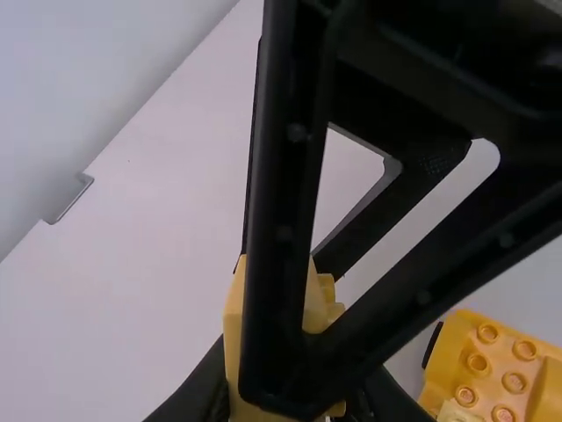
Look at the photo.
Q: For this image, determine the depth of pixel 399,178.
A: approximately 3.8 in
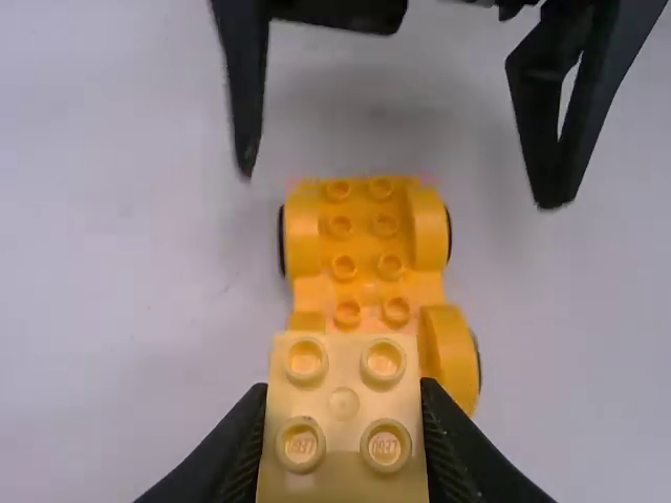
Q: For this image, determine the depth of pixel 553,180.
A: approximately 5.3 in
